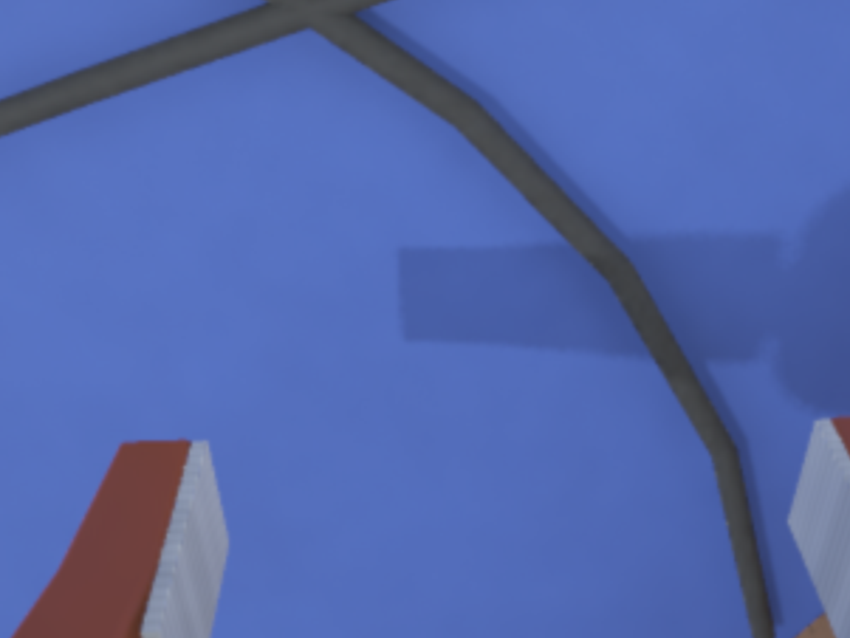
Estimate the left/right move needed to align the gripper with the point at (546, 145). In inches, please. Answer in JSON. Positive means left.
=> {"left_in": -0.3}
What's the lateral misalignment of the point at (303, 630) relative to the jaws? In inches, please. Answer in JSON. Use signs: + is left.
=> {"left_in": 1.6}
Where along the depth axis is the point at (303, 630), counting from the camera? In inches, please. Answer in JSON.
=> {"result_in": 8.6}
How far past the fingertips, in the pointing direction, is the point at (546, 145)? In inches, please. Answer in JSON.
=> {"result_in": 1.6}
